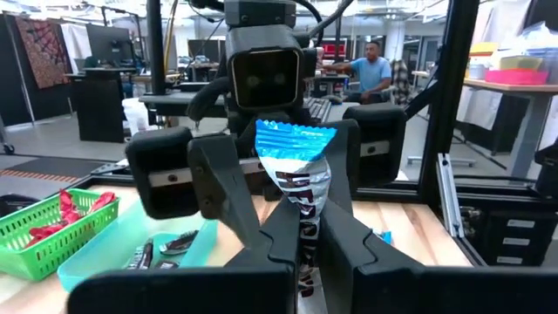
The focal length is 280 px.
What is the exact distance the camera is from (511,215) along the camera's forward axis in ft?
1.743

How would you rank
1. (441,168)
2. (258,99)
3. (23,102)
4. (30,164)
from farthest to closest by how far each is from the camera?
(23,102), (30,164), (441,168), (258,99)

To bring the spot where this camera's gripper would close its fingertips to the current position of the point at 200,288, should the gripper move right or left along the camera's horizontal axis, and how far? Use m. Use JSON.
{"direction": "left", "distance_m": 0.020}

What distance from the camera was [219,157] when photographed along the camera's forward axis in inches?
6.38

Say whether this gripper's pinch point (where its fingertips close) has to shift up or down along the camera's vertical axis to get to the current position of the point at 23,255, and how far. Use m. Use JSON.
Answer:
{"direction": "down", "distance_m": 0.095}

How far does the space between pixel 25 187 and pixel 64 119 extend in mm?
2981

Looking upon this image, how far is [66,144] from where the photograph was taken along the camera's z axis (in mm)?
3792

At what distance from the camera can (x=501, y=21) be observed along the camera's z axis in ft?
8.834

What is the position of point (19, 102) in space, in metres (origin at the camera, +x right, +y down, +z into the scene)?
(-3.907, -0.850, 4.170)

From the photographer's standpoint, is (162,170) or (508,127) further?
(508,127)

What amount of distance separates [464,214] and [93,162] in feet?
11.816

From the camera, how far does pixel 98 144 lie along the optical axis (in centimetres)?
380.7

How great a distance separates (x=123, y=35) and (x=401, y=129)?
4558 millimetres

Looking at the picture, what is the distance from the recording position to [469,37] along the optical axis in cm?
45.1

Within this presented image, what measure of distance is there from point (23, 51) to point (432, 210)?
229.66 inches

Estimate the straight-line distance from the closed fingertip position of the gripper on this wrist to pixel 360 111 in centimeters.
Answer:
10.5

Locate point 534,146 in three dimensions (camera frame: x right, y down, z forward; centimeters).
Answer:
(169.6, -9.0, 187.0)

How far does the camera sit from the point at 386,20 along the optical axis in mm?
4032

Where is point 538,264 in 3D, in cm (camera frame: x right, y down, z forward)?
(50.3, 20.6, 54.8)

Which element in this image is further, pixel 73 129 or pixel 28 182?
pixel 73 129

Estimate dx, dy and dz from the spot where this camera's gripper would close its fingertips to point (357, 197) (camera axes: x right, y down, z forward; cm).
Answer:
(14.4, 5.8, 46.2)

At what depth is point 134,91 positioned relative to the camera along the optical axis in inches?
162.03

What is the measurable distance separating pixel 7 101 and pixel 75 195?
5.104 m

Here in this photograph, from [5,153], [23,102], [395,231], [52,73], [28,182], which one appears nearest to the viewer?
[395,231]

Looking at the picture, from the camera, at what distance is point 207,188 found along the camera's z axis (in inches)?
6.69

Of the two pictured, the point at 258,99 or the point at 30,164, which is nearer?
the point at 258,99

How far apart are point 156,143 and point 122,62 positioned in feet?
14.616
